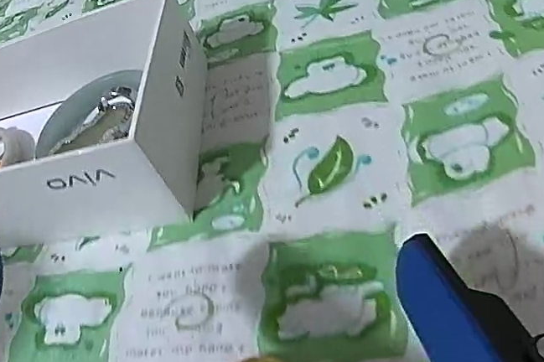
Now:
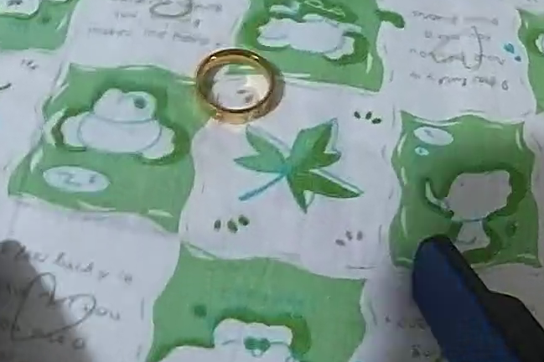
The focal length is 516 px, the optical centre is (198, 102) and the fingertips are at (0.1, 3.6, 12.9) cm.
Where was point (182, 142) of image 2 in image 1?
out of view
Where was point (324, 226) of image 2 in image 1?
out of view
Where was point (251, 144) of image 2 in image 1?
out of view
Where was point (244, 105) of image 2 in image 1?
out of view
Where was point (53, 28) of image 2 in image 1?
[96, 354]
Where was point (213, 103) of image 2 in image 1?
out of view
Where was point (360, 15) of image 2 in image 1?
[379, 267]
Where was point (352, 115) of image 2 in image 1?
out of view
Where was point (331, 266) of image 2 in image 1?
out of view
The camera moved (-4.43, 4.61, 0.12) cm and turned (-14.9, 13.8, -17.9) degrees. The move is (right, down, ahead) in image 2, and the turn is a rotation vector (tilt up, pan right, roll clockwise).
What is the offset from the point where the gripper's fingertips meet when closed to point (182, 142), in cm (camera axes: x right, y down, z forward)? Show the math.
Same point in image 1: out of view, so can't triangulate
Depth ≈ 12.9 cm
Right of the camera = (x − centre x) × depth ÷ focal length = (182 − 198) × 12.9 ÷ 516 = -0.4 cm
Down from the camera = (y − centre y) × depth ÷ focal length = (142 − 102) × 12.9 ÷ 516 = 1.0 cm
Offset = (right, down, depth) − fingertips = (-0.4, 1.0, 12.9) − (0.1, 3.6, 12.9) = (-0.5, -2.6, 0.0) cm
Is that point where the fingertips would close? no
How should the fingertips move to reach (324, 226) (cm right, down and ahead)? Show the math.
Same point in image 1: out of view, so can't triangulate
Depth ≈ 11.5 cm
Right of the camera ≈ 2.9 cm
Down from the camera ≈ 2.9 cm
Offset = (right, down, depth) − fingertips = (2.9, 2.9, 11.5) − (0.1, 3.6, 12.9) = (2.8, -0.7, -1.4) cm
Is that point where the fingertips would close? maybe
